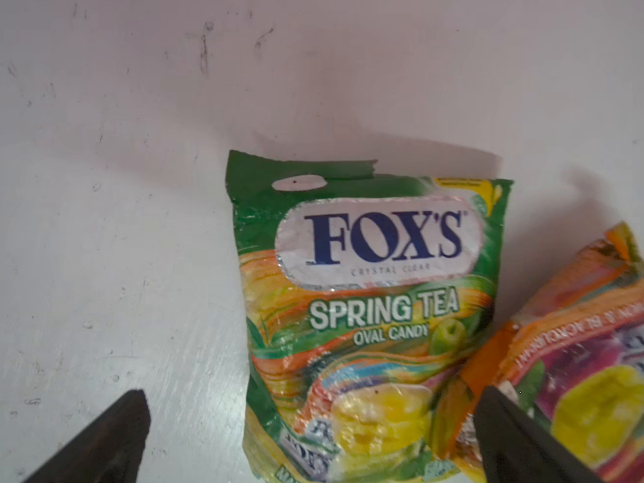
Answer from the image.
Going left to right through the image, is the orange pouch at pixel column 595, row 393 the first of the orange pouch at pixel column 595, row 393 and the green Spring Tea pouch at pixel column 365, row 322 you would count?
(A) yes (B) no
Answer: B
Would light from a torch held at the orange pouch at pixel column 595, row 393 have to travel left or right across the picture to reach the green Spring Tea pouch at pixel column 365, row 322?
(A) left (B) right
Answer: A
